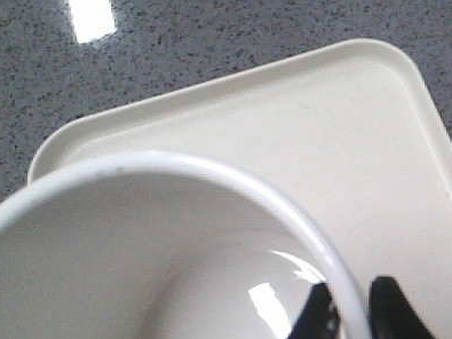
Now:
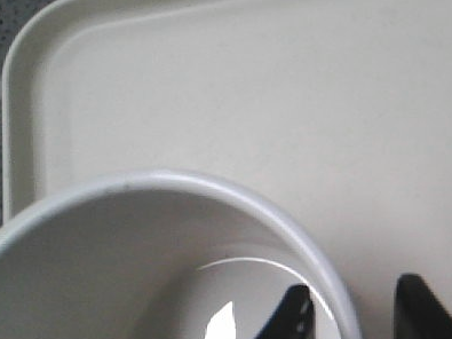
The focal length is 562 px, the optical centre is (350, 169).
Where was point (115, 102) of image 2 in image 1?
hidden
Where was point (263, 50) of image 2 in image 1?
[218, 145]
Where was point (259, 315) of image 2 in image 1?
[237, 329]
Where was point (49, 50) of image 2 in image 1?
[58, 163]
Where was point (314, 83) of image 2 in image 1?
[257, 163]
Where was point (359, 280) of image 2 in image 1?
hidden
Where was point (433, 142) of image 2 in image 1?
[345, 193]
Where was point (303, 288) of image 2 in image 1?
on the gripper
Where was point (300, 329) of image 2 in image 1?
on the gripper
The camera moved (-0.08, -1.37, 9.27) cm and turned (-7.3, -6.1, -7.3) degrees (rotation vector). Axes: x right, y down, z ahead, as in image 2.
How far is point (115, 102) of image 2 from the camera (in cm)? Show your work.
Match in image 1: hidden, so can't triangulate
Estimated depth ≈ 22.6 cm
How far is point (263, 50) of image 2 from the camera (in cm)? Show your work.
Match in image 1: (218, 145)
Lens distortion: small
With the camera's turn undone = (218, 145) rotated by (7.3, 6.1, 7.3) degrees = (287, 61)
Disparity in x = 287 - 263 = 24 px
Pixels from centre = 287 - 350 = -63 px
Depth = (focal length * move right - pixels from centre * move ahead) / disparity = (562 * (-0.08) - (-63) * 9.27) / 24 = (-44.96 - (-584.01)) / 24 = 539.05 / 24 = 22.5 cm
